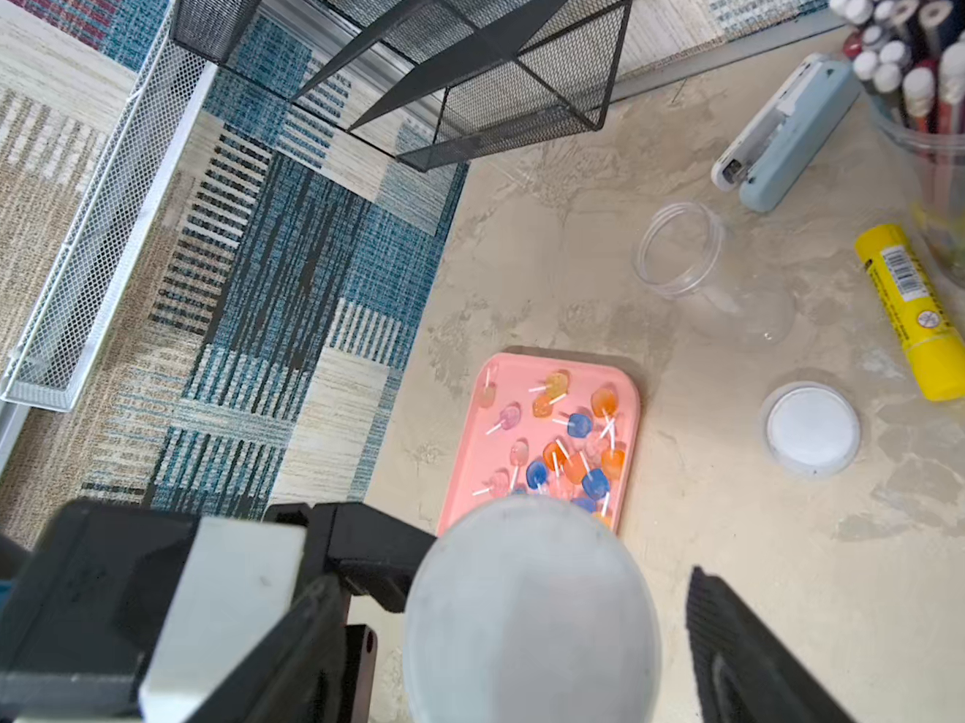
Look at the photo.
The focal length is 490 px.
<question>Find the left/right offset of the lid at [811, 419] relative to the tips of the gripper.
[A] right 18.4 centimeters [B] left 18.4 centimeters</question>
<answer>A</answer>
<question>I want to know the distance between the gripper fingertips and the yellow glue stick at [942, 364].
[A] 15.2 centimeters [B] 27.6 centimeters [C] 8.4 centimeters</question>
<answer>B</answer>
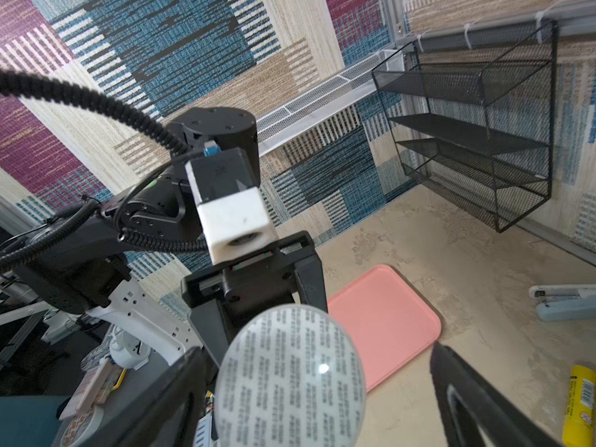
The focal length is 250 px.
<question>Find the left/right offset of the yellow glue stick at [578, 432] relative to the tips of the gripper.
[A] left 32.2 centimeters [B] right 32.2 centimeters</question>
<answer>B</answer>
